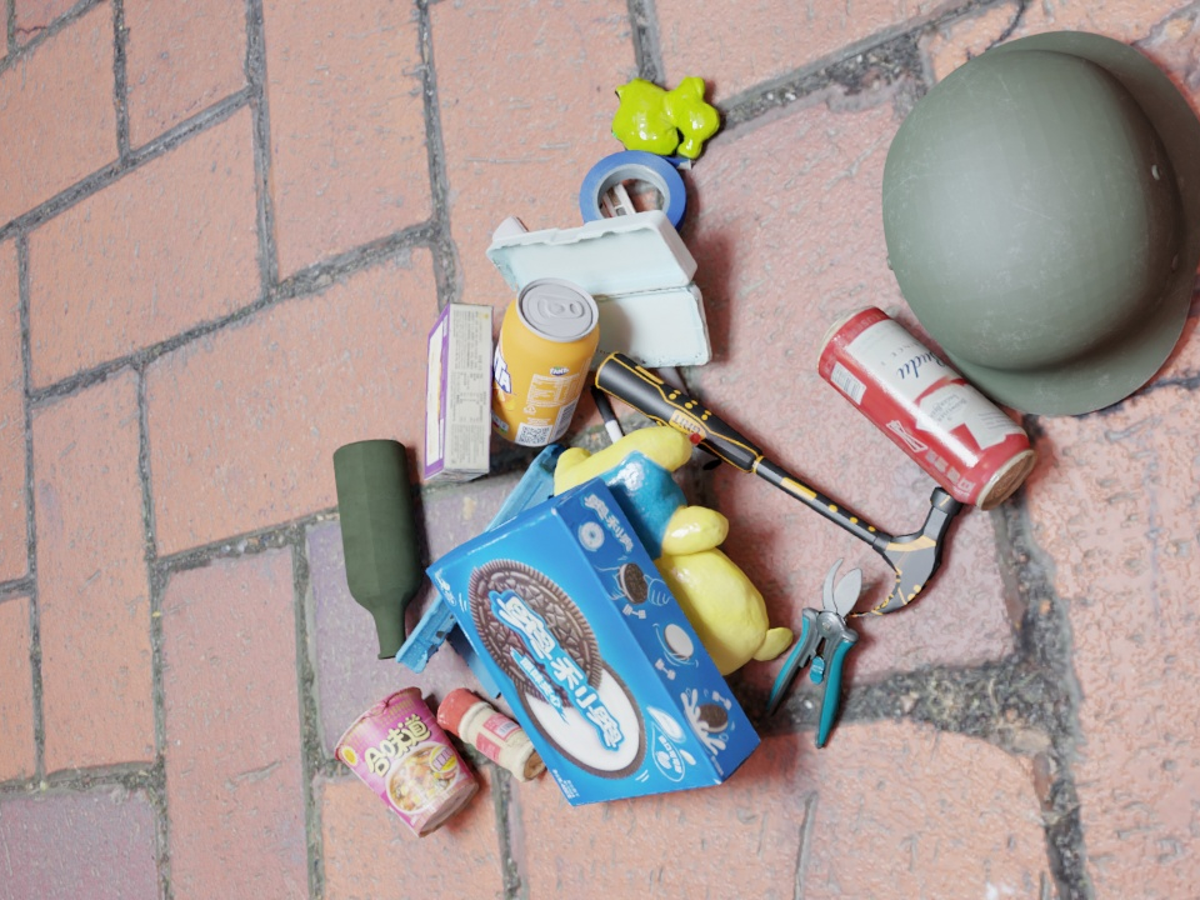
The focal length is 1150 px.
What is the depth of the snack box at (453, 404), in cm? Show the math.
Opposite edges: (463, 303), (455, 482)
Physical size ~ 15.9 cm
Size in pixels = sqrt((463 - 455)**2 + (482 - 303)**2) = 179 px
Distance from the camera = focal length * physical size / size in pixels = 1150 * 15.9 / 179 = 102.2 cm
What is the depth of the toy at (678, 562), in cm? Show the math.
Opposite edges: (573, 447), (772, 660)
Physical size ~ 22.8 cm
Size in pixels = sqrt((772 - 573)**2 + (660 - 447)**2) = 291 px
Distance from the camera = focal length * physical size / size in pixels = 1150 * 22.8 / 291 = 90.1 cm
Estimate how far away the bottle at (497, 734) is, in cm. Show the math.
Opposite edges: (442, 699), (545, 769)
Physical size ~ 11.1 cm
Size in pixels = sqrt((545 - 442)**2 + (769 - 699)**2) = 125 px
Distance from the camera = focal length * physical size / size in pixels = 1150 * 11.1 / 125 = 102.1 cm
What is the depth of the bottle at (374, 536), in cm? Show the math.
Opposite edges: (365, 439), (394, 657)
Physical size ~ 21.1 cm
Size in pixels = sqrt((394 - 365)**2 + (657 - 439)**2) = 220 px
Distance from the camera = focal length * physical size / size in pixels = 1150 * 21.1 / 220 = 110.3 cm
